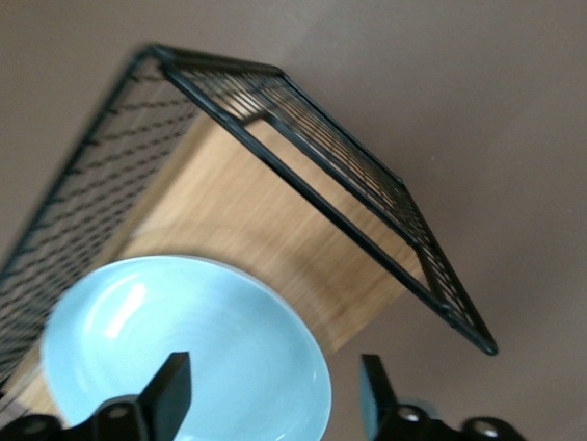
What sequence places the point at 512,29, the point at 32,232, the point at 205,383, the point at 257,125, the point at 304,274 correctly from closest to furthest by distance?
the point at 32,232 → the point at 257,125 → the point at 304,274 → the point at 205,383 → the point at 512,29

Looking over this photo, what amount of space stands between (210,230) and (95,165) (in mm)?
78

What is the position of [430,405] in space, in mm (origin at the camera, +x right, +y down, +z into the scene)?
(159, 214, 456)

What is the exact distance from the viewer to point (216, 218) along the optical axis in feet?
0.766

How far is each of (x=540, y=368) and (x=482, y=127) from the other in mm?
274

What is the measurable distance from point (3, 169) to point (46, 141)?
0.197ft

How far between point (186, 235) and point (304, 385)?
0.116m

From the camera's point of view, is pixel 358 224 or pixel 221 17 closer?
pixel 358 224

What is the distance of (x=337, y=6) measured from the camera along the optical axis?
334mm

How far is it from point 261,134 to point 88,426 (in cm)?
14.5

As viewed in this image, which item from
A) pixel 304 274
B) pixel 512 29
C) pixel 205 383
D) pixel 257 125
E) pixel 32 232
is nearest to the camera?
pixel 32 232

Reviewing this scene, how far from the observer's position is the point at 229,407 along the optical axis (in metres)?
0.266

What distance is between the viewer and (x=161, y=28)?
1.167 feet

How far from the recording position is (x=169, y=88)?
217mm

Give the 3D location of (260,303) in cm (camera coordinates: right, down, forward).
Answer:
(-1.9, 4.8, 23.5)

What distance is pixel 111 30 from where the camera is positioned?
361 millimetres

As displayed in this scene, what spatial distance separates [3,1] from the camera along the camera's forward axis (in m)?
0.363

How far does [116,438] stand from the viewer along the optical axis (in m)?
0.103

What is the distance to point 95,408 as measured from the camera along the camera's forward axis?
263mm

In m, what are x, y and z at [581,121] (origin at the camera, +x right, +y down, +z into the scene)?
(0.249, -0.086, 0.339)

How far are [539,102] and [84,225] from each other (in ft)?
1.189

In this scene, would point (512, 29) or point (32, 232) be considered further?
point (512, 29)

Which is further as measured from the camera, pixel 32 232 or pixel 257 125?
pixel 257 125
